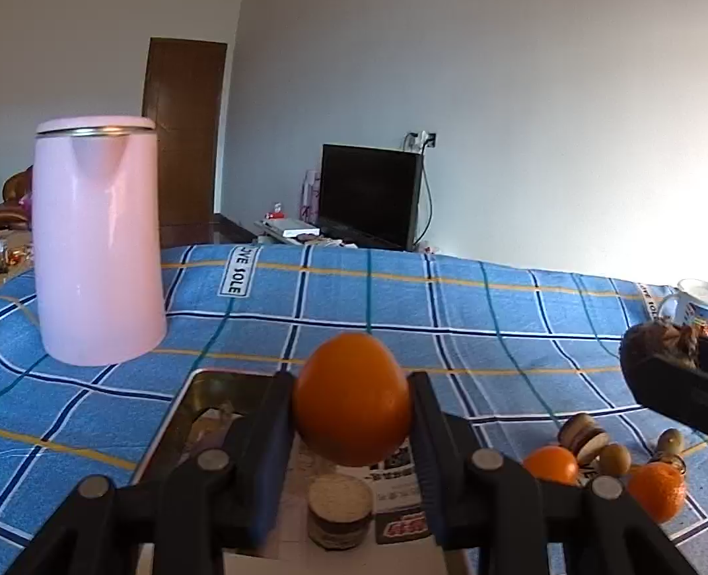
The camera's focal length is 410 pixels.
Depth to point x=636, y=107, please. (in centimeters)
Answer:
It's about 99.7 cm away.
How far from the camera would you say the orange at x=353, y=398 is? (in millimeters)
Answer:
100 mm from the camera.
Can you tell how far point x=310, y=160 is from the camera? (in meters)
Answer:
Roughly 2.680 m from the viewpoint.
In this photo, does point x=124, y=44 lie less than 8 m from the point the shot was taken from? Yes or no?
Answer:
Yes.
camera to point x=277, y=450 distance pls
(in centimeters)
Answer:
Its depth is about 9.0 cm.
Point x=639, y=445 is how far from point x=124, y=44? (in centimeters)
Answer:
My estimate is 459.9 cm.
